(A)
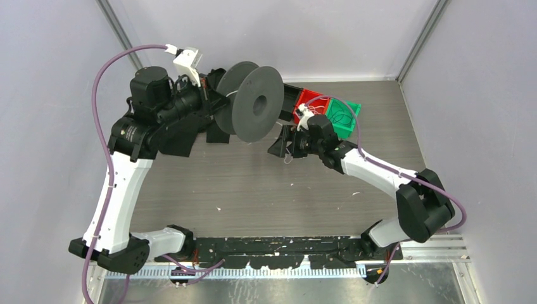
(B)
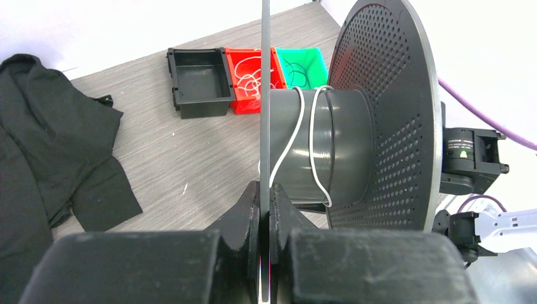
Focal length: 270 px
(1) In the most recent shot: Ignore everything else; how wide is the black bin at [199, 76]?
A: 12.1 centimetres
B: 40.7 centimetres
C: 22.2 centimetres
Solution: A
